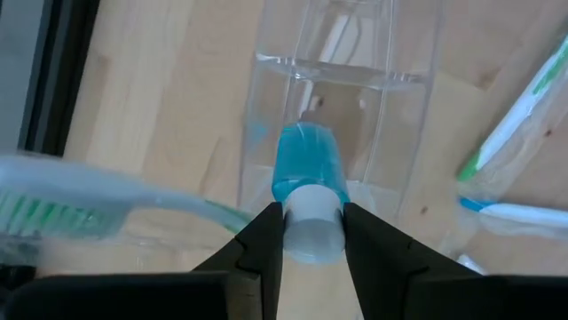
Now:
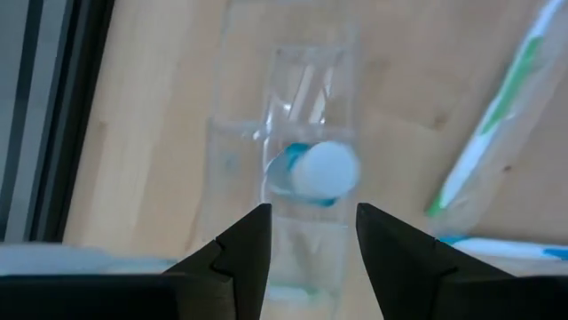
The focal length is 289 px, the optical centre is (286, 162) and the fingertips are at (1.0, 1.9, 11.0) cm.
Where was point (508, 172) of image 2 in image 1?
[548, 137]
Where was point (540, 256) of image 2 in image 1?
[565, 224]
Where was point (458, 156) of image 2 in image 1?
[502, 116]
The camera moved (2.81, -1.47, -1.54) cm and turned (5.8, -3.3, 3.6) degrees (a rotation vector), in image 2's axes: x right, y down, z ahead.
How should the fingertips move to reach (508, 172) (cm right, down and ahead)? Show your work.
Match in image 1: (548, 137)
Lens distortion: small
With the camera's turn undone = (548, 137) rotated by (-5.8, 3.3, -3.6) degrees = (577, 148)
Disparity in x = 577 - 508 = 69 px
Pixels from centre = 577 - 286 = 291 px
Depth = (focal length * move right - pixels from centre * move ahead) / disparity = (289 * 2.81 - 291 * (-1.54)) / 69 = (812.09 - (-448.14)) / 69 = 1260.23 / 69 = 18.3 cm
Right of the camera: about 14.3 cm
Down from the camera: about 0.6 cm
Offset = (right, down, depth) - fingertips = (14.3, 0.6, 18.3) - (1.0, 1.9, 11.0) = (13.3, -1.3, 7.3) cm
Between the fingers? no
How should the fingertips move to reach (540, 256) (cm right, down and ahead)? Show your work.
Match in image 1: (565, 224)
Lens distortion: small
With the camera's turn undone = (565, 224) rotated by (-5.8, 3.3, -3.6) degrees = (612, 240)
Disparity in x = 612 - 540 = 72 px
Pixels from centre = 612 - 286 = 326 px
Depth = (focal length * move right - pixels from centre * move ahead) / disparity = (289 * 2.81 - 326 * (-1.54)) / 72 = (812.09 - (-502.04)) / 72 = 1314.13 / 72 = 18.3 cm
Right of the camera: about 16.3 cm
Down from the camera: about 6.0 cm
Offset = (right, down, depth) - fingertips = (16.3, 6.0, 18.3) - (1.0, 1.9, 11.0) = (15.3, 4.1, 7.3) cm
Between the fingers? no
